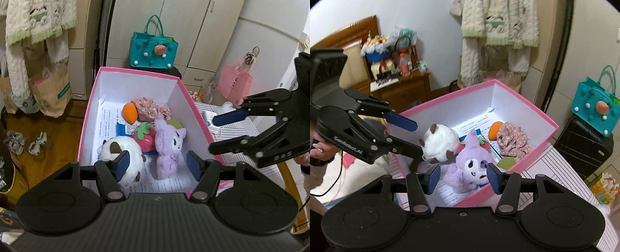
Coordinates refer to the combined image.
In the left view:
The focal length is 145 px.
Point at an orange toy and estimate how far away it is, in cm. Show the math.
Location: (129, 114)
Opposite edges: (125, 104), (134, 122)
Size in the image = sqrt((134 - 125)^2 + (122 - 104)^2) = 20 px
True size: about 5.0 cm
Depth = focal length * true size / size in the image = 145 * 5.0 / 20 = 36.2 cm
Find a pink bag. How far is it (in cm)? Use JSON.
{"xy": [234, 87], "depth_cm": 100.6}
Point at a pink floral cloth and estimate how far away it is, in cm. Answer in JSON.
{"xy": [151, 110], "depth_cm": 33.2}
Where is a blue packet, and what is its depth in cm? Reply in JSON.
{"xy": [123, 129], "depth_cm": 31.1}
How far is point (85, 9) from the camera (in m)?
0.709
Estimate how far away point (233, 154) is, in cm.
37.0
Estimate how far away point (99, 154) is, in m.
0.258
